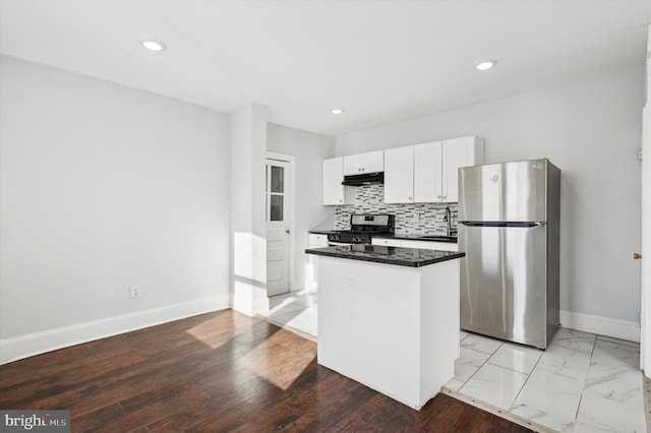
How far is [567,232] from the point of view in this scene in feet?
11.2

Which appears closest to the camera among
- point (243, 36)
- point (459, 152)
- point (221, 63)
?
point (243, 36)

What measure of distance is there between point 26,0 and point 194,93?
1577 millimetres

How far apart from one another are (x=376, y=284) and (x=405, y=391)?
67 cm

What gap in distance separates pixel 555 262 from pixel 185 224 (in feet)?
12.6

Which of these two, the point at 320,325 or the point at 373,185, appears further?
the point at 373,185

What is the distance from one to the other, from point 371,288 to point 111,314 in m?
2.66

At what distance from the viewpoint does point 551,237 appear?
305cm

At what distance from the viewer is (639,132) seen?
303cm

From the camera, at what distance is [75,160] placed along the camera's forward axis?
3096mm

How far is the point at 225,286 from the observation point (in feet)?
13.9

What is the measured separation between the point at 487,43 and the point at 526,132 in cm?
147

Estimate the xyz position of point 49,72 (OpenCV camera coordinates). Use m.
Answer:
(-2.41, -1.25, 2.97)

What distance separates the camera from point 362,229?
5137mm

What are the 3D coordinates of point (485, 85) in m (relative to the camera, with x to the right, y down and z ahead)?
(1.61, -1.31, 3.43)

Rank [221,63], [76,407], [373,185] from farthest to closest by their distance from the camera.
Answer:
1. [373,185]
2. [221,63]
3. [76,407]

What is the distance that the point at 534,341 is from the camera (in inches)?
115

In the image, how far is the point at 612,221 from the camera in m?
3.16

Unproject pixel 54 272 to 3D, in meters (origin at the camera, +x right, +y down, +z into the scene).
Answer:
(-2.37, 0.49, 2.98)

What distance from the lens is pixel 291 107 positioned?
4078 mm

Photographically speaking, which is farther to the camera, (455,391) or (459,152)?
(459,152)

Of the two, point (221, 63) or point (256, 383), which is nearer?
point (256, 383)

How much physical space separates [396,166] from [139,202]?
305cm
